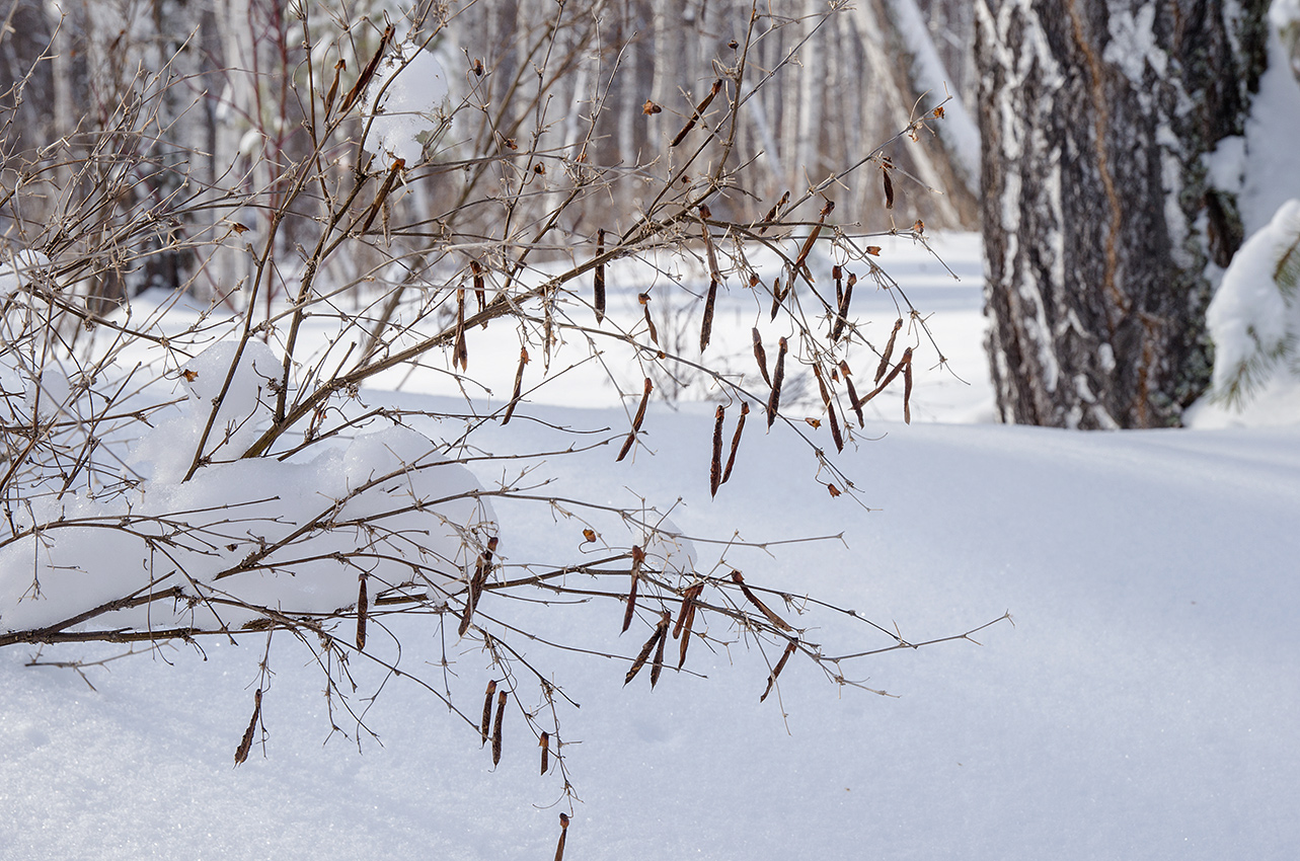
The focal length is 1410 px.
To pick up the brown seed pod at (598, 278), how wide is it across?
about 0.009m
How wide should I open the fingers to get around the clump of snow on branch at (407, 102)?
about 0.074m
Estimate the physical length of the brown seed pod at (598, 278) from the picture.
about 0.077m
